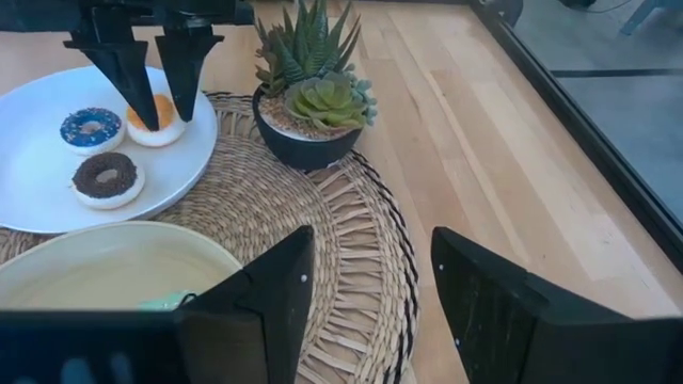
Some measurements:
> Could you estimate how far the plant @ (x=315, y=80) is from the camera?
About 29.6 centimetres.
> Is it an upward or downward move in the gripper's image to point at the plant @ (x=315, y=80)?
Nudge it up.
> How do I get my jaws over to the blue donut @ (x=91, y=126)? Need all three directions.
23.3 centimetres left, 0.3 centimetres up and 20.8 centimetres forward, gripper frame.
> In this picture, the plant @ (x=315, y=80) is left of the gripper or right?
Easy: left.
